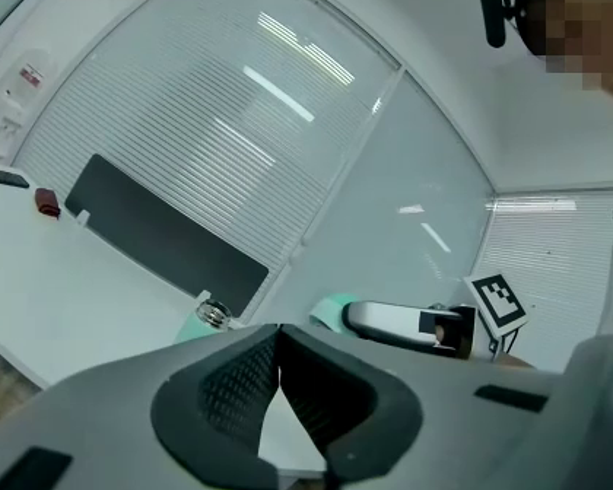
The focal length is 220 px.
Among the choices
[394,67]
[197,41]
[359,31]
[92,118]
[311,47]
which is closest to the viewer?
[92,118]

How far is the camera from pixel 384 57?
1.022 meters

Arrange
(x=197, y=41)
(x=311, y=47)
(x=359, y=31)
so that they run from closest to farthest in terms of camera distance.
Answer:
(x=197, y=41), (x=311, y=47), (x=359, y=31)

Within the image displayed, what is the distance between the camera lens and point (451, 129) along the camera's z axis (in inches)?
50.56

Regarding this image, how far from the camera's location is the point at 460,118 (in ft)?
4.297

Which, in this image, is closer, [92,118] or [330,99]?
[92,118]

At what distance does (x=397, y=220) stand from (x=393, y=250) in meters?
0.156

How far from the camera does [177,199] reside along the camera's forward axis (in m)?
0.726

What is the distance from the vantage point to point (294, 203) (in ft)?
2.984

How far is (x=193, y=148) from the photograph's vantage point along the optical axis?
721 millimetres

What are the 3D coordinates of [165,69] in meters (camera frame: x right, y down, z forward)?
(-0.560, -0.709, 0.618)

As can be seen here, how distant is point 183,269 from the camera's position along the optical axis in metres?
0.744

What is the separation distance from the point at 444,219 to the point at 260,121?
1228 millimetres

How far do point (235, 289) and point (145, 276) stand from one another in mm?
338

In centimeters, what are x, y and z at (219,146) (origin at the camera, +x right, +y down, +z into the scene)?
(-33.4, -38.2, 76.0)

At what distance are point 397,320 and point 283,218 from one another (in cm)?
76.4

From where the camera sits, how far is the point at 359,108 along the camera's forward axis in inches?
38.81

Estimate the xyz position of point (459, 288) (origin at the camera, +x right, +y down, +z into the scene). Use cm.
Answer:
(109.8, 32.7, 146.0)

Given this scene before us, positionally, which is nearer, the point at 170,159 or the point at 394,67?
the point at 170,159

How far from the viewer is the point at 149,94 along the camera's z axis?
0.614 m

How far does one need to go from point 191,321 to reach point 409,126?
4.528 ft

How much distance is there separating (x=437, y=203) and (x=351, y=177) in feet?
2.144

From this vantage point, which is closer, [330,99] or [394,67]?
[330,99]
